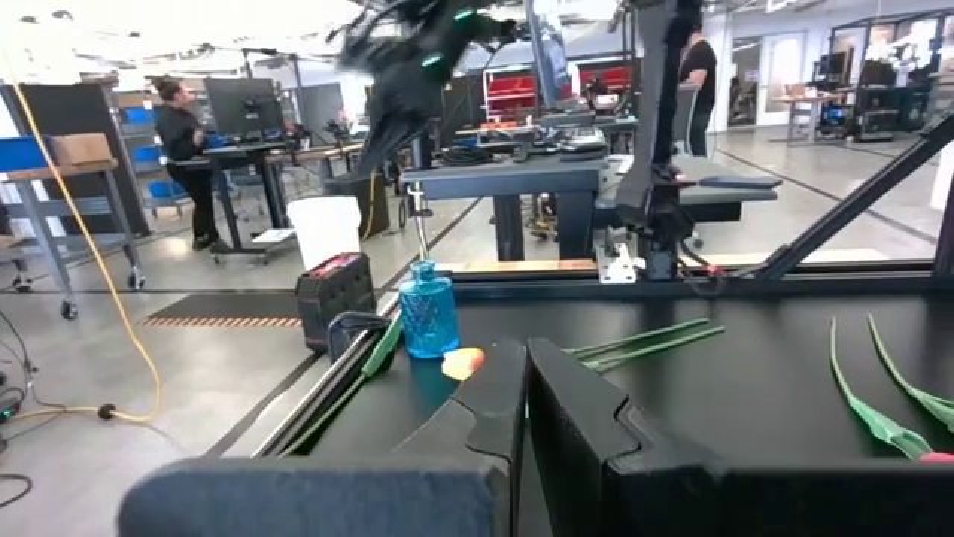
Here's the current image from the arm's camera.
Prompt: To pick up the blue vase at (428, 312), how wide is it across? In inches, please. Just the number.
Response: 2.3

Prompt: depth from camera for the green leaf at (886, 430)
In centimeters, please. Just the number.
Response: 35.2

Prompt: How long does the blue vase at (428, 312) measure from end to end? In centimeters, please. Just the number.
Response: 11.0

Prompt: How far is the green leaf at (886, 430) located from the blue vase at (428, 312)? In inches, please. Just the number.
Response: 16.3

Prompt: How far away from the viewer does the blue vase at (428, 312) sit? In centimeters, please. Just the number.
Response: 54.7

